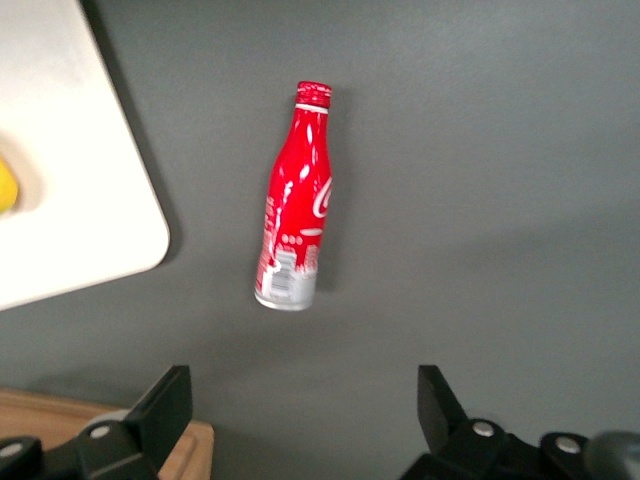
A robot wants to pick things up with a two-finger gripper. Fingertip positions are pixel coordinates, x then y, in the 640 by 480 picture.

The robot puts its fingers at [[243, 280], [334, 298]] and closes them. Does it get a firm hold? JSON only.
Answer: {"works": false, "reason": "off_balance"}

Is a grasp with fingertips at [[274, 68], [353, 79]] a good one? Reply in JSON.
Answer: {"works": false, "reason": "off_balance"}

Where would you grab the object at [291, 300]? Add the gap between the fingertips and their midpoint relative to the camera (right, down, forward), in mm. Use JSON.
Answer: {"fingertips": [[257, 190], [340, 204]], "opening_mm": 73, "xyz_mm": [-22, -37, 333]}

